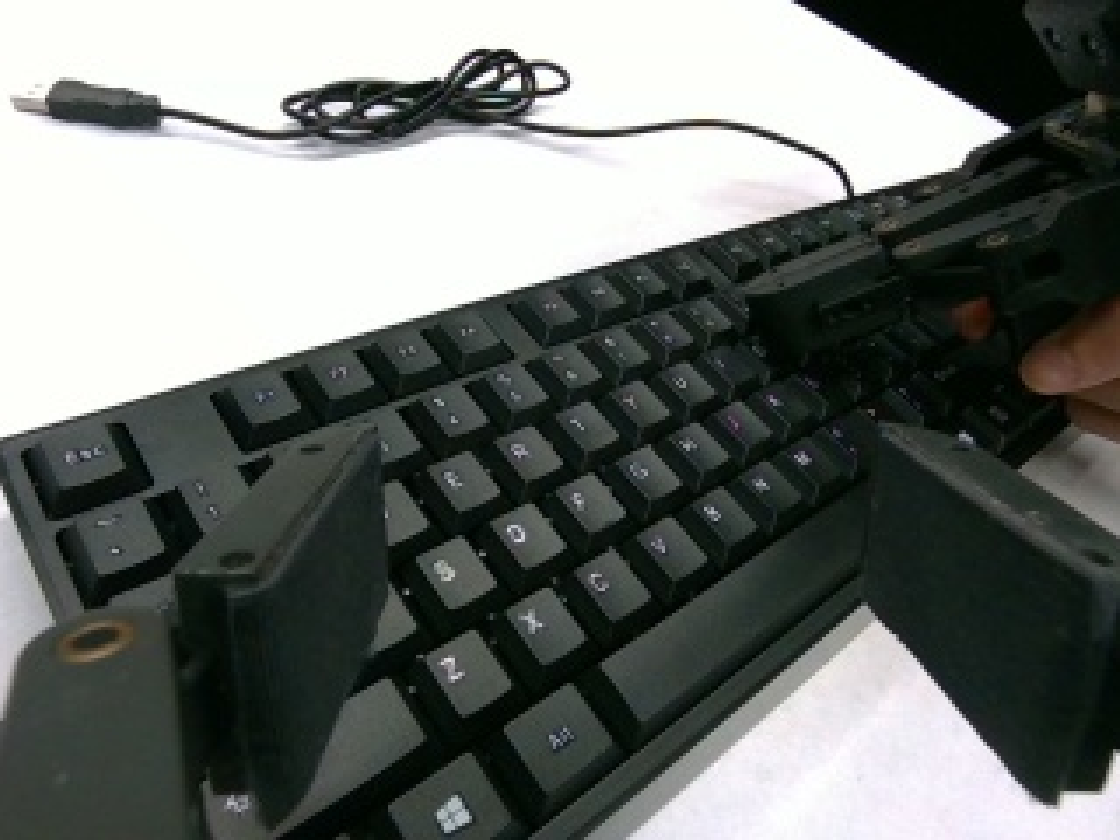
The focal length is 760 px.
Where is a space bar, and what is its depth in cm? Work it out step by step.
Pixel: (645, 684)
Edge pixels: (717, 584), (765, 645)
Apparent size = sqrt((765 - 717)^2 + (645 - 584)^2) = 78 px
Physical size: about 1.7 cm
Distance from the camera = focal length * physical size / apparent size = 760 * 1.7 / 78 = 16.6 cm
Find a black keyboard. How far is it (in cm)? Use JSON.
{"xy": [624, 467], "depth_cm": 18.9}
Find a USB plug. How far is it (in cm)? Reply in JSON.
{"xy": [68, 99], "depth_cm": 26.2}
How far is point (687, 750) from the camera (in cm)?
15.3
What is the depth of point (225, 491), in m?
0.157
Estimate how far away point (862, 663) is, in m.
0.192
